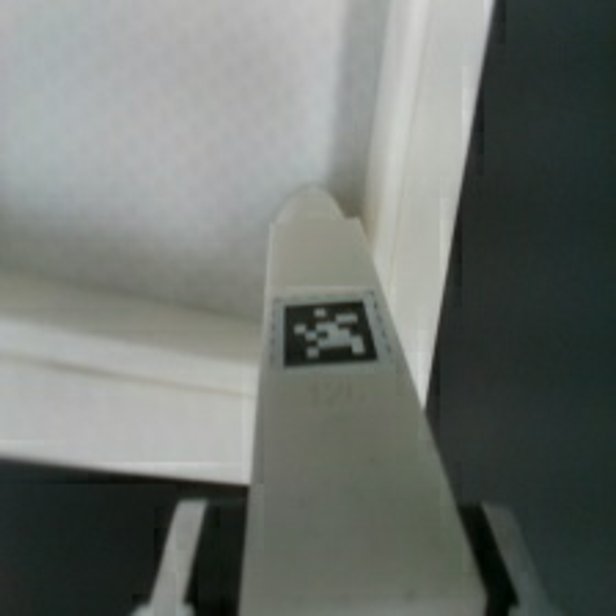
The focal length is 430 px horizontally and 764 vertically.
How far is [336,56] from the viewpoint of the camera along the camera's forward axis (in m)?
0.17

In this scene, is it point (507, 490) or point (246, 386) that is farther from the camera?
point (507, 490)

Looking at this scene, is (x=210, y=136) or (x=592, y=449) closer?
(x=210, y=136)

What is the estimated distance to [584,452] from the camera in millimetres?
217

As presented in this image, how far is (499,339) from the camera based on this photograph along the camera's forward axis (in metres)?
0.20

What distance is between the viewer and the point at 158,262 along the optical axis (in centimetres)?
17.3

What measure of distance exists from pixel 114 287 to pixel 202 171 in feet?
0.14

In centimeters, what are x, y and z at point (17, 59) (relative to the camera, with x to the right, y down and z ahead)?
(-10.4, -4.9, 15.4)

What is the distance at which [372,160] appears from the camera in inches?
6.74

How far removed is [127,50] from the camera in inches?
6.18

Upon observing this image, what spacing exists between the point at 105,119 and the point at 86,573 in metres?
0.12

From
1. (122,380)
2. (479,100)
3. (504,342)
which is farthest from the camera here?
(504,342)

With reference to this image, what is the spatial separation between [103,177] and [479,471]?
183mm

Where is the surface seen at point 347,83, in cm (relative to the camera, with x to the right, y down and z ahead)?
(1.4, -4.8, 16.7)

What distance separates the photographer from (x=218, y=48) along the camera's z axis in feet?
0.53

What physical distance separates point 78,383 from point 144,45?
72mm

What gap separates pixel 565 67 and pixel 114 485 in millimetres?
214

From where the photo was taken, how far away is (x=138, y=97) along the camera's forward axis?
161mm

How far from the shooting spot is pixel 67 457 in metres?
0.16

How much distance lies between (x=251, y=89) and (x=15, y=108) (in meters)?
0.09

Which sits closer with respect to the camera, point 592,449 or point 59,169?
point 59,169

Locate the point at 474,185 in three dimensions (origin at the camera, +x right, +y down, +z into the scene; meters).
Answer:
(0.068, -0.028, 0.183)

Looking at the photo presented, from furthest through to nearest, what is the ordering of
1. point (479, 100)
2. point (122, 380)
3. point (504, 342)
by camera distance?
1. point (504, 342)
2. point (479, 100)
3. point (122, 380)
